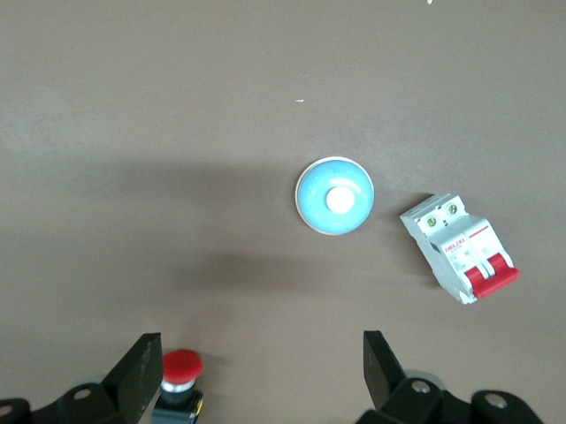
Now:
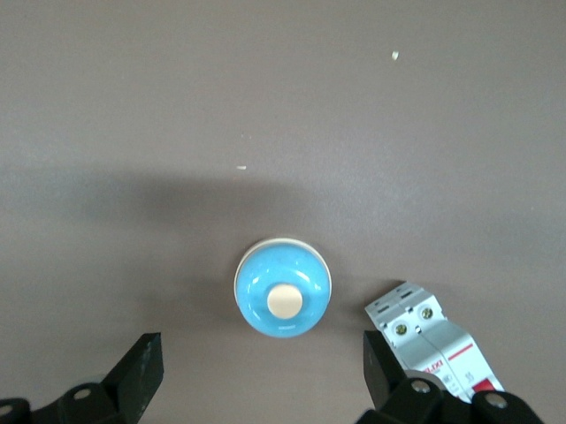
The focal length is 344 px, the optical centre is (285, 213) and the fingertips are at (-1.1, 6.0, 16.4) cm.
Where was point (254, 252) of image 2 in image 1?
[312, 167]
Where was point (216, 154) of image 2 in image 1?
[278, 89]
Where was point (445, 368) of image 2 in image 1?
[466, 244]
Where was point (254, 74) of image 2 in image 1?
[309, 21]
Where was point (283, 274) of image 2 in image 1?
[337, 181]
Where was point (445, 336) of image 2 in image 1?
[466, 225]
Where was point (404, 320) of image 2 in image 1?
[434, 215]
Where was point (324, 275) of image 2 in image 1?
[369, 183]
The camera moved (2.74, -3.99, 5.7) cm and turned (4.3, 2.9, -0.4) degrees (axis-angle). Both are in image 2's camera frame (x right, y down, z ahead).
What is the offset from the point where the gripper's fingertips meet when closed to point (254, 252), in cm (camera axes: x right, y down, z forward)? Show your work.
Same point in image 1: (312, 167)
Lens distortion: small
Without the rotation = (312, 167) rotated by (-4.3, -2.9, 0.4) degrees = (295, 193)
Shift in y = 193 - 252 = -59 px
Pixels from centre = 193 - 213 = -20 px
Depth = (focal length * move down - pixels from centre * move ahead) / shift = (344 * (-3.99) - (-20) * 5.7) / (-59) = (-1372.56 - (-114)) / (-59) = -1258.56 / (-59) = 21.3 cm
Right of the camera = (x - centre x) * depth / focal length = (254 - 285) * 21.3 / 344 = -1.9 cm
Down from the camera = (y - centre y) * depth / focal length = (252 - 213) * 21.3 / 344 = 2.4 cm
From the fingertips = (right, down, depth) - fingertips = (-1.9, 2.4, 21.3) - (-1.1, 6.0, 16.4) = (-0.8, -3.6, 4.9) cm
Between the fingers? no
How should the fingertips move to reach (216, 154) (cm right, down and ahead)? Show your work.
Same point in image 1: (278, 89)
Lens distortion: small
Without the rotation = (278, 89) rotated by (-4.3, -2.9, 0.4) degrees = (262, 117)
Shift in x = 262 - 216 = 46 px
Pixels from centre = 262 - 285 = -23 px
Depth = (focal length * move right - pixels from centre * move ahead) / shift = (344 * 2.74 - (-23) * 5.7) / 46 = (942.56 - (-131.1)) / 46 = 1073.66 / 46 = 23.3 cm
Right of the camera = (x - centre x) * depth / focal length = (216 - 285) * 23.3 / 344 = -4.7 cm
Down from the camera = (y - centre y) * depth / focal length = (154 - 213) * 23.3 / 344 = -4.0 cm
From the fingertips = (right, down, depth) - fingertips = (-4.7, -4.0, 23.3) - (-1.1, 6.0, 16.4) = (-3.6, -10.0, 6.9) cm
Between the fingers? no
